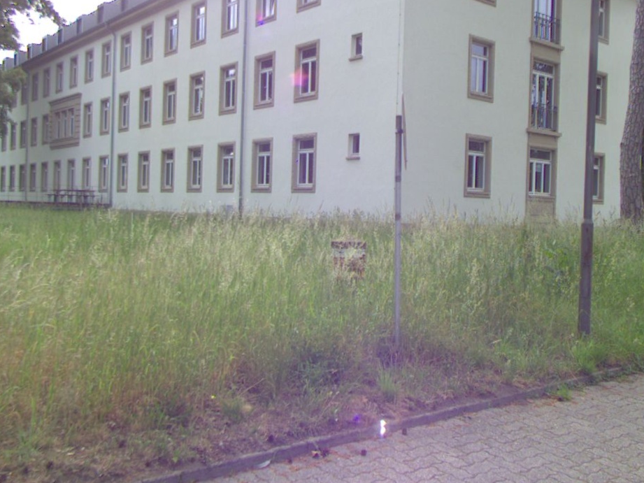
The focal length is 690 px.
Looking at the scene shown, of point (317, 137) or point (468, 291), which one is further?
point (317, 137)

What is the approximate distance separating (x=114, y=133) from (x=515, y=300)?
3815 centimetres

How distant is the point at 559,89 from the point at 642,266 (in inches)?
886

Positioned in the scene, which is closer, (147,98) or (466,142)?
(466,142)

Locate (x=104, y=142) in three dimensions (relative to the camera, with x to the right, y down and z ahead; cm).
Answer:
(-1364, -595, 4299)

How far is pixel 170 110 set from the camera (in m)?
36.6

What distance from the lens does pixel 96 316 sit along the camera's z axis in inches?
206

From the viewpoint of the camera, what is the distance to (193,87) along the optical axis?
34.5m

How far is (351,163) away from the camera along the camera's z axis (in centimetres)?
2510

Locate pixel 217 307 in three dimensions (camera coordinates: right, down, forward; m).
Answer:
(-0.84, 0.51, 5.59)

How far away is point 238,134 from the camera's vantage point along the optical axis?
102 ft

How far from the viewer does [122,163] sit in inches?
1622

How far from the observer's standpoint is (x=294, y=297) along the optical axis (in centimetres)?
513

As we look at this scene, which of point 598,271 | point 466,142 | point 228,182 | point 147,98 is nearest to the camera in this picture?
point 598,271

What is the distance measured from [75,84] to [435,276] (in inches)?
1770

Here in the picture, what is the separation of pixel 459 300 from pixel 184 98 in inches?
1180

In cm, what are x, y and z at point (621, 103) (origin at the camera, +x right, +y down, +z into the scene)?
(1378, -617, 3209)

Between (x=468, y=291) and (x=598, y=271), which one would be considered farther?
(x=598, y=271)

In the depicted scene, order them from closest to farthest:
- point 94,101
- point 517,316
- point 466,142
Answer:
point 517,316 < point 466,142 < point 94,101

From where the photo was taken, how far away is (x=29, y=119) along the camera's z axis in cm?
5495

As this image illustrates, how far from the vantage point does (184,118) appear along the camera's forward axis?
114 ft

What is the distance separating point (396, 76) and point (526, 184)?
7895mm

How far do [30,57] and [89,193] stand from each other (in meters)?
16.5
